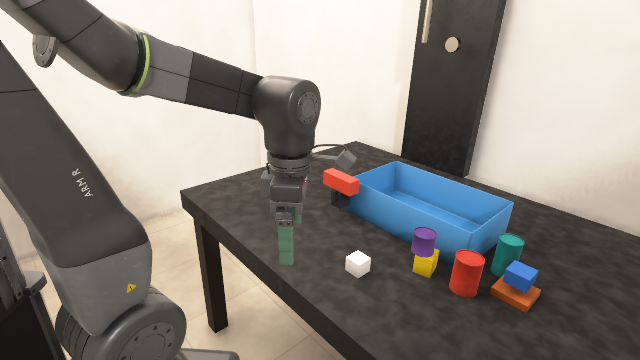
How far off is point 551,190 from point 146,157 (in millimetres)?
2345

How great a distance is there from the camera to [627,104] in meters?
1.150

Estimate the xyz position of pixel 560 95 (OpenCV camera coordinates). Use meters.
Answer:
(0.875, -0.308, 1.281)

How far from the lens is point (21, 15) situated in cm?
29.3

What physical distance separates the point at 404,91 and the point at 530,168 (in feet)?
2.224

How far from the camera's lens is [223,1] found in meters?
2.417

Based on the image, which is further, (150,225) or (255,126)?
(255,126)

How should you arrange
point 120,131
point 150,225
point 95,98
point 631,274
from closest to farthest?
point 631,274 → point 95,98 → point 120,131 → point 150,225

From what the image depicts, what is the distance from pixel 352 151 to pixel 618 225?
113.3cm

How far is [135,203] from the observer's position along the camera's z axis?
2.463m

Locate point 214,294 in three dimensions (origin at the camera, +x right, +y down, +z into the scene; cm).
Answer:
(-47.2, 51.2, 157.4)

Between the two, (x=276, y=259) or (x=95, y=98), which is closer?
(x=276, y=259)

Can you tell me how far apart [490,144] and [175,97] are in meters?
1.431

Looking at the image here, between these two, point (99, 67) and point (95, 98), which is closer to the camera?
point (99, 67)

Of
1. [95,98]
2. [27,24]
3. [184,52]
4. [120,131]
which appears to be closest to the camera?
[27,24]

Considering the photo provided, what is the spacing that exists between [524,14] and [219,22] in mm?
1913

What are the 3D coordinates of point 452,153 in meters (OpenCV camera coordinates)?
(0.600, -0.120, 1.595)

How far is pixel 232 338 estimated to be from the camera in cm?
163.4

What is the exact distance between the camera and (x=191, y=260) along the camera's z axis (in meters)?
2.148

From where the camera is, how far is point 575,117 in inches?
49.79

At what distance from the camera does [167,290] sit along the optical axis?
190.8 centimetres

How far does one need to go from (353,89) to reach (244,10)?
1.143 m

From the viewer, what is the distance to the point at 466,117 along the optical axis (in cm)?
150.3
